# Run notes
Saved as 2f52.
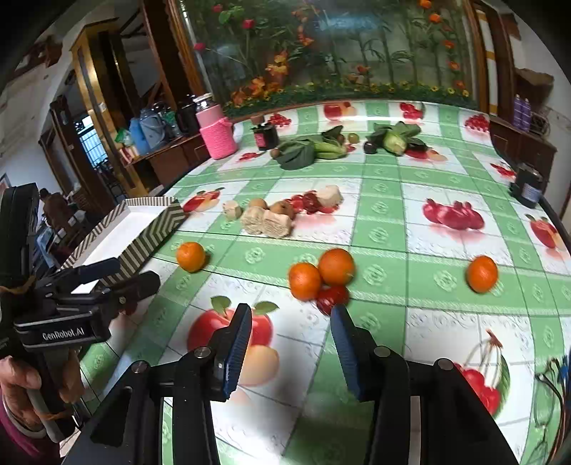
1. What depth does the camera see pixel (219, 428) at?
approximately 11.7 centimeters
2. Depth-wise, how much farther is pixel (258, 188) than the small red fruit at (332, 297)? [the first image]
approximately 18.7 centimeters
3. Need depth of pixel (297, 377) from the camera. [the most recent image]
approximately 13.7 centimeters
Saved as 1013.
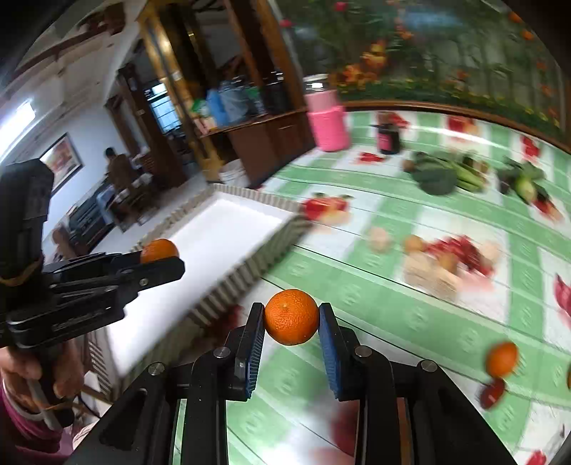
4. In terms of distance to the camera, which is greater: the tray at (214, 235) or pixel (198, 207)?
pixel (198, 207)
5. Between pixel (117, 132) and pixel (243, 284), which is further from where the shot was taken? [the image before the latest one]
pixel (117, 132)
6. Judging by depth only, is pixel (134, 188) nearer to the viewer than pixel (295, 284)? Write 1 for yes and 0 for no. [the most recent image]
0
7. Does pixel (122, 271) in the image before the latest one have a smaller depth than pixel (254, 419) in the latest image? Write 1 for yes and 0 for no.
0
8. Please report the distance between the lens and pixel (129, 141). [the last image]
approximately 324.5 centimeters
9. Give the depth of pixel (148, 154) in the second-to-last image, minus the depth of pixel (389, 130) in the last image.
102.5 centimeters
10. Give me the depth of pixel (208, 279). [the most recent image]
approximately 26.6 centimeters
